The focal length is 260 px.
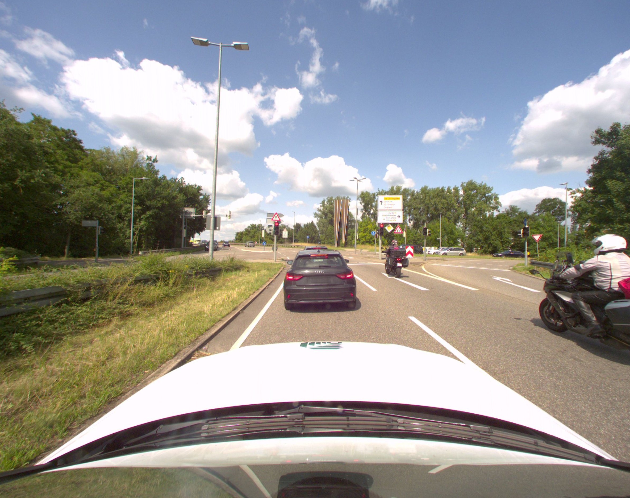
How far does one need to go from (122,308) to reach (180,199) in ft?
114

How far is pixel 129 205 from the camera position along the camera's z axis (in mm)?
31650

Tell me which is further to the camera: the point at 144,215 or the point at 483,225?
the point at 483,225

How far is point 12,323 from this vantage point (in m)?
3.40

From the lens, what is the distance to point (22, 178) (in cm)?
1470

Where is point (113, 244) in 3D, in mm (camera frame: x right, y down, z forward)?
(-21327, -507, 27542)

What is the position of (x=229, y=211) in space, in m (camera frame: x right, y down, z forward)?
(-12.96, -5.68, 39.10)

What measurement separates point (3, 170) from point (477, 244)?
90592 millimetres

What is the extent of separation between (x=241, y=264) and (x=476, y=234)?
274 ft

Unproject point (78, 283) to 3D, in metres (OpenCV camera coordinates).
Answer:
(-3.92, 0.56, 4.33)

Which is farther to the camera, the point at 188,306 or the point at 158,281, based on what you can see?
the point at 158,281

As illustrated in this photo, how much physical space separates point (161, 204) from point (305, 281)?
32.1m

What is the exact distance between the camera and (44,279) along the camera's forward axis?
13.5ft

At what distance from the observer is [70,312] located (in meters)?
3.88

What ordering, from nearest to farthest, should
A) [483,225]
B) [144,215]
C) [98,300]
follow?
[98,300] < [144,215] < [483,225]

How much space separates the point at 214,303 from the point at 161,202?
3088 centimetres

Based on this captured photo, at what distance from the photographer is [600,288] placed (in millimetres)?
3556

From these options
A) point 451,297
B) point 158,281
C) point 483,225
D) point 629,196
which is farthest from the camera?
point 483,225

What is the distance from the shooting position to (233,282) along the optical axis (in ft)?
30.7

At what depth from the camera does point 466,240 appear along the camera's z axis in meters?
78.7

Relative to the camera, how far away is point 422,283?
9.71 m

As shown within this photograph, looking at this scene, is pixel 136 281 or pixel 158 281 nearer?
pixel 136 281

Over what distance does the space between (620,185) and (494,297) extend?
2131cm
